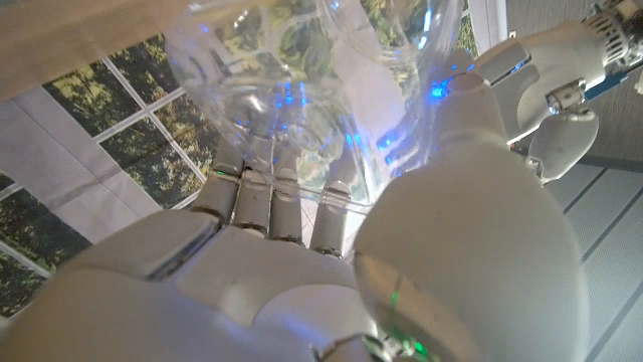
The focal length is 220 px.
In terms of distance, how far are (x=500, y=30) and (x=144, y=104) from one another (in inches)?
44.46

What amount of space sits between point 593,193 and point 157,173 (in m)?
2.19

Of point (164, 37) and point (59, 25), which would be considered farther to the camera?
point (164, 37)

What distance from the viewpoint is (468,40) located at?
0.78m

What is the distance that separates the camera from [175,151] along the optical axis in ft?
1.74

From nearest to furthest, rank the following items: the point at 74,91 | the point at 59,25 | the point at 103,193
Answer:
1. the point at 59,25
2. the point at 74,91
3. the point at 103,193

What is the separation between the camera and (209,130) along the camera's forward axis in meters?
0.55

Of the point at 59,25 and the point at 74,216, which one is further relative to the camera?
the point at 74,216

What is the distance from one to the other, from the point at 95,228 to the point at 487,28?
4.195 ft

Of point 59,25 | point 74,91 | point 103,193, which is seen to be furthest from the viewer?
point 103,193

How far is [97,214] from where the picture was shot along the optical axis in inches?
19.92

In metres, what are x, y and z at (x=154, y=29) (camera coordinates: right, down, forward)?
(-0.331, -0.285, 0.435)

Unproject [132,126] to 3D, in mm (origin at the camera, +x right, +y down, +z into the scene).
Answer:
(-419, -126, 487)

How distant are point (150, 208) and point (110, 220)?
0.08 m

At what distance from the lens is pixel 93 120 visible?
0.46m

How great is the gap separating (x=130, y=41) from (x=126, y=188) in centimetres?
28.4

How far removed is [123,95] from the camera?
1.537 ft

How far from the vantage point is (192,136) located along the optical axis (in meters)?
0.54

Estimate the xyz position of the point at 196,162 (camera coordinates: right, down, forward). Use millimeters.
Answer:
(-319, -61, 555)

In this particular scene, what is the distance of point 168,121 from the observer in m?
0.51

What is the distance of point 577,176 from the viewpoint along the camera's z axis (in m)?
1.50

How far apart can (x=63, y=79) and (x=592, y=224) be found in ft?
7.06

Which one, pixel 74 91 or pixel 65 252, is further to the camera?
pixel 65 252
